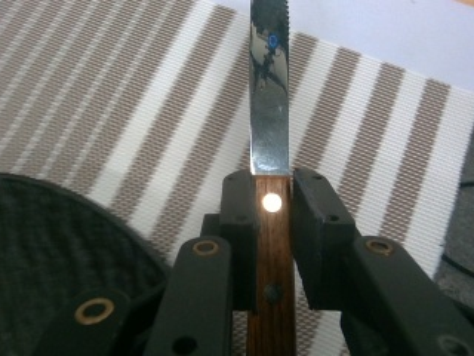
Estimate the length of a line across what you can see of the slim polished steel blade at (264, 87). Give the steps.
True span ≈ 1.1 cm
Endpoints: (251, 87), (288, 87)
Apparent span = 288 - 251 = 37 px
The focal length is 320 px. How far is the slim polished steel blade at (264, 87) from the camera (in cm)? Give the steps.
Depth = focal length * true span / apparent span = 320 * 1.1 / 37 = 9.5 cm
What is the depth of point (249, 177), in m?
0.097
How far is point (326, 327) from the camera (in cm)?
12.9
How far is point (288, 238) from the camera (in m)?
0.090
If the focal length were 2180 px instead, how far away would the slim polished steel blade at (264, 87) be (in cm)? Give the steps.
Depth = focal length * true span / apparent span = 2180 * 1.1 / 37 = 64.8 cm
